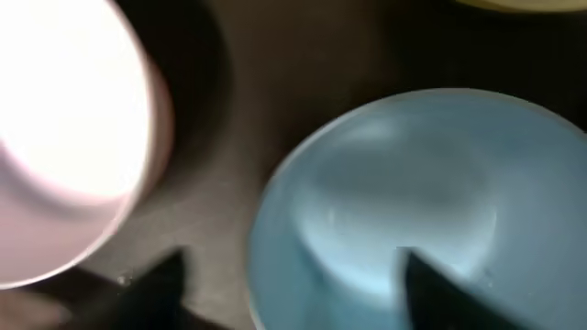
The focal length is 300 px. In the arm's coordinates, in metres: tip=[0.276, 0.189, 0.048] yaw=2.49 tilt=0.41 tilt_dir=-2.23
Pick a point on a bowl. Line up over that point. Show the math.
Bowl: at (443, 173)
Spot straight below the gripper: (290, 235)
Error right in the image ≈ 0.072 m
Error up in the image ≈ 0.029 m
Image right, in the arm's axes = (cos(yaw), sin(yaw)) = (cos(2.49), sin(2.49)) = (-0.795, 0.606)
Image up, in the arm's axes = (-sin(yaw), cos(yaw)) = (-0.606, -0.795)
Move = error right * image right + error up * image up = 0.072 * (-0.795, 0.606) + 0.029 * (-0.606, -0.795) = (-0.075, 0.021) m
Target = tip + move = (0.276, 0.189) + (-0.075, 0.021) = (0.201, 0.210) m
Length of the move = sqrt((-0.075)^2 + 0.021^2) = 0.078 m
Already lined up (within 0.02 m)? 0.078 >= 0.02, so no
